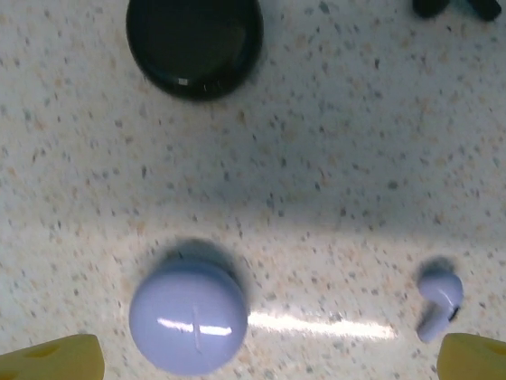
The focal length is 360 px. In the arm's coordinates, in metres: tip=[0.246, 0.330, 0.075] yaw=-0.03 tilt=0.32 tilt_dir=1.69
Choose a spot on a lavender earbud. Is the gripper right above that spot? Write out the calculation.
Lavender earbud: at (440, 303)
Going straight down, the gripper lands at: (275, 279)
Error right in the picture ~ 0.068 m
Error up in the picture ~ -0.007 m
Picture right, in the arm's axes = (cos(yaw), sin(yaw)) = (cos(-0.03), sin(-0.03)) = (1.000, -0.030)
Picture up, in the arm's axes = (-sin(yaw), cos(yaw)) = (0.030, 1.000)
Move = error right * picture right + error up * picture up = 0.068 * (1.000, -0.030) + (-0.007) * (0.030, 1.000) = (0.068, -0.009) m
Target = tip + move = (0.246, 0.330) + (0.068, -0.009) = (0.314, 0.321) m
Length of the move = sqrt(0.068**2 + (-0.009)**2) = 0.069 m
Lined up (within 0.02 m)? 0.069 >= 0.02, so no
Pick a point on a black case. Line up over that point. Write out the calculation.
Black case: at (196, 42)
Going straight down, the gripper lands at: (275, 279)
Error right in the picture ~ -0.026 m
Error up in the picture ~ 0.091 m
Picture right, in the arm's axes = (cos(yaw), sin(yaw)) = (cos(-0.03), sin(-0.03)) = (1.000, -0.030)
Picture up, in the arm's axes = (-sin(yaw), cos(yaw)) = (0.030, 1.000)
Move = error right * picture right + error up * picture up = -0.026 * (1.000, -0.030) + 0.091 * (0.030, 1.000) = (-0.023, 0.092) m
Target = tip + move = (0.246, 0.330) + (-0.023, 0.092) = (0.223, 0.422) m
Length of the move = sqrt((-0.023)**2 + 0.092**2) = 0.095 m
Lined up to begin with (within 0.02 m)? 0.095 >= 0.02, so no
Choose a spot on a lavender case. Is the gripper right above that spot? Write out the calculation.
Lavender case: at (187, 317)
Going straight down, the gripper lands at: (275, 279)
Error right in the picture ~ -0.035 m
Error up in the picture ~ -0.010 m
Picture right, in the arm's axes = (cos(yaw), sin(yaw)) = (cos(-0.03), sin(-0.03)) = (1.000, -0.030)
Picture up, in the arm's axes = (-sin(yaw), cos(yaw)) = (0.030, 1.000)
Move = error right * picture right + error up * picture up = -0.035 * (1.000, -0.030) + (-0.010) * (0.030, 1.000) = (-0.035, -0.009) m
Target = tip + move = (0.246, 0.330) + (-0.035, -0.009) = (0.211, 0.321) m
Length of the move = sqrt((-0.035)**2 + (-0.009)**2) = 0.036 m
Lined up (within 0.02 m)? 0.036 >= 0.02, so no
